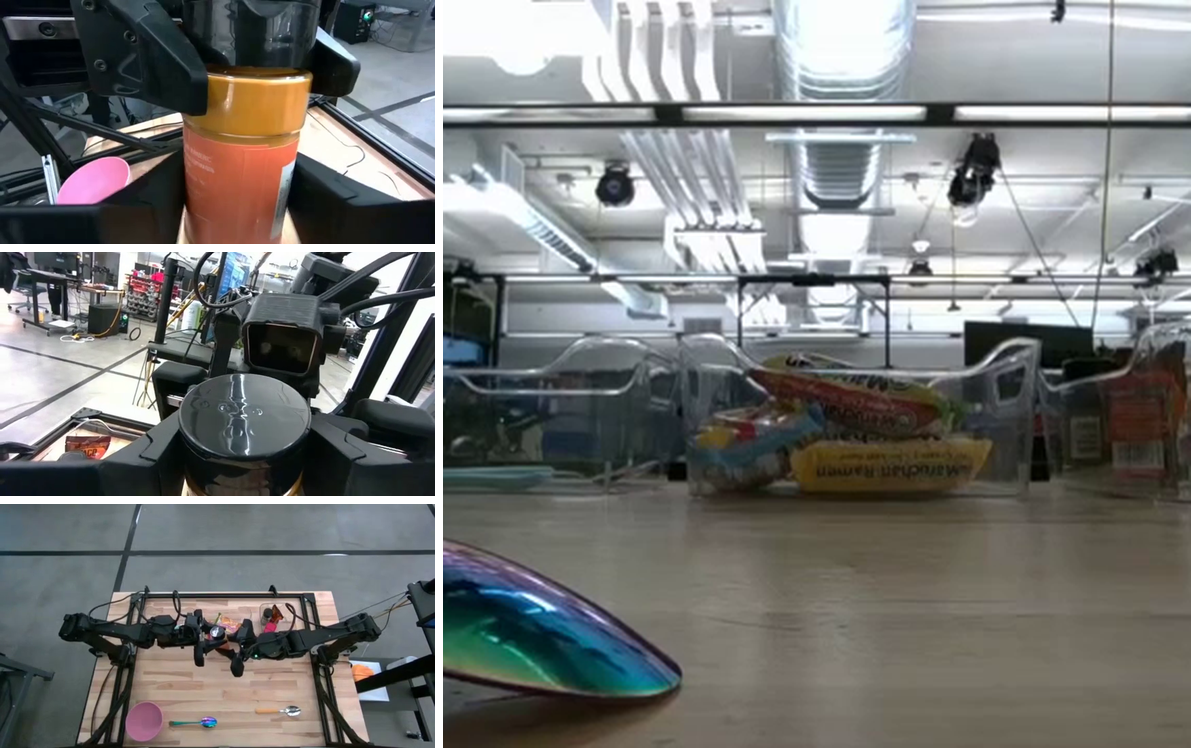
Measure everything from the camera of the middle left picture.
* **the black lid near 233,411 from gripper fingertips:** 0.03 m
